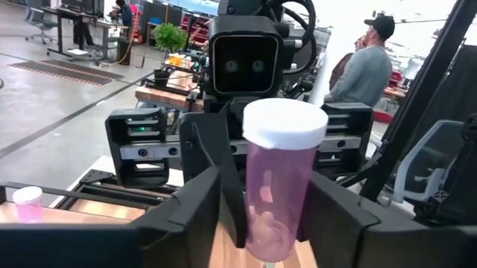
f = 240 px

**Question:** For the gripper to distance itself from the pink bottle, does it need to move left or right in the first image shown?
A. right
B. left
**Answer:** A. right

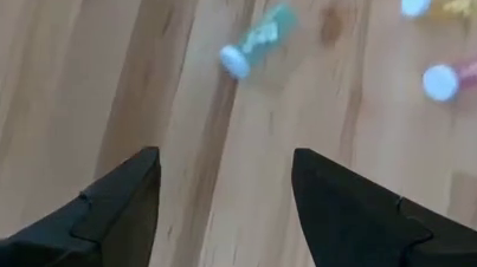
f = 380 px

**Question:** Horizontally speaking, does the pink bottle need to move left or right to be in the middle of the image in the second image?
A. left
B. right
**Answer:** A. left

